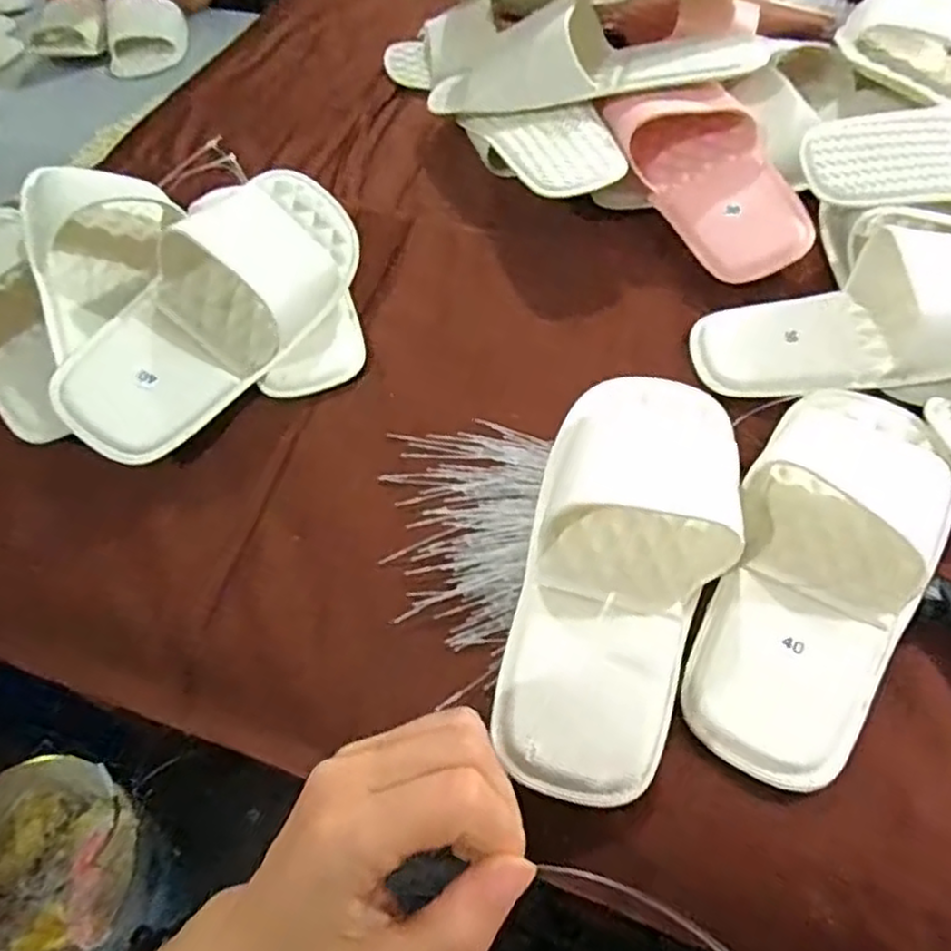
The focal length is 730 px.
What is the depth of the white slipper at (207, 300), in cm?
46.9
